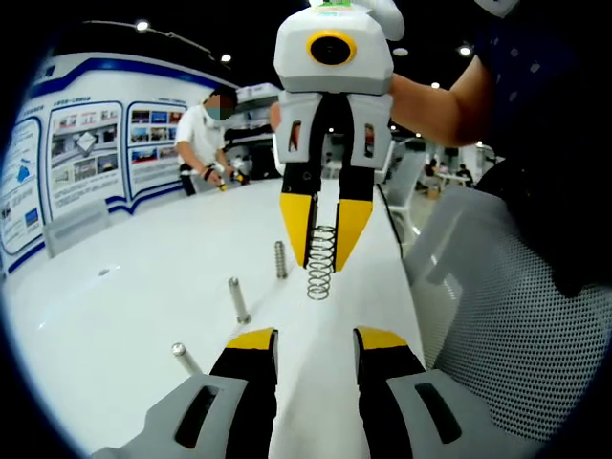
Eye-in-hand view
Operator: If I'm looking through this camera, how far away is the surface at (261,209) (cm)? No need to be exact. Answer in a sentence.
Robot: The surface at (261,209) is at a depth of 70 cm.
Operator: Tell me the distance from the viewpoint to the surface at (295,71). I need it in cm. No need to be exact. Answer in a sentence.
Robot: From the lens, the surface at (295,71) is about 10 cm away.
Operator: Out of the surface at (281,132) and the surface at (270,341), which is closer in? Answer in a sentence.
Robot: Measured from the camera, the closer of the surface at (281,132) and the surface at (270,341) is the surface at (270,341).
